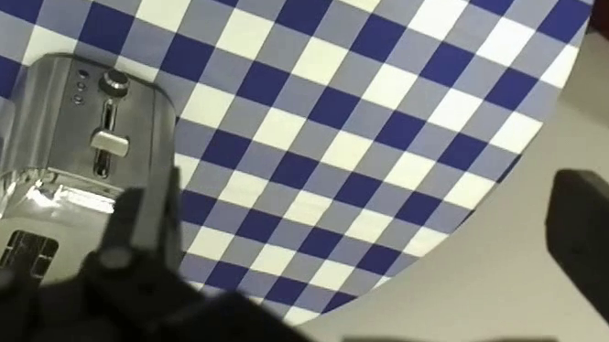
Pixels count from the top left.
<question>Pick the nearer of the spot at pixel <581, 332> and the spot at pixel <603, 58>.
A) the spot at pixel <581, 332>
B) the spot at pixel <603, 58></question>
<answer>A) the spot at pixel <581, 332></answer>
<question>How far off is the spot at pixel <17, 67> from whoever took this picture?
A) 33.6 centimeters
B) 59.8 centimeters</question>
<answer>B) 59.8 centimeters</answer>
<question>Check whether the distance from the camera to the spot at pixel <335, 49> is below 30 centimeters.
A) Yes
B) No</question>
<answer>B) No</answer>
